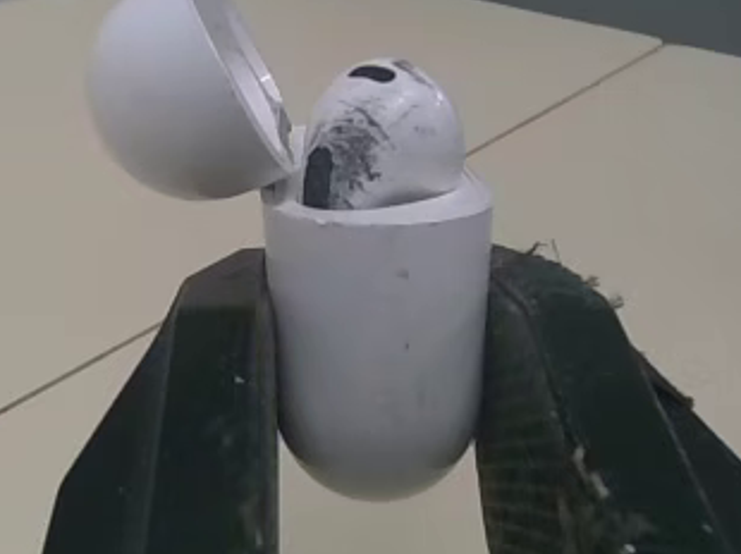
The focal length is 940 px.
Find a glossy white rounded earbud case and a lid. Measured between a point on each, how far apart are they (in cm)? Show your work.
Glossy white rounded earbud case: at (376, 235), depth: about 7.3 cm
Lid: at (190, 118), depth: about 7.5 cm
Difference across the image: about 1.7 cm
Depth difference = 7.5 - 7.3 = 0.2 cm
Total distance = sqrt(difference across the image^2 + depth difference^2) = sqrt(1.7^2 + 0.2^2) = 1.7 cm
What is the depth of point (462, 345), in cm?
7.8
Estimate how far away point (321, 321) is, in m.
0.077
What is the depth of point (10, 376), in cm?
28.5
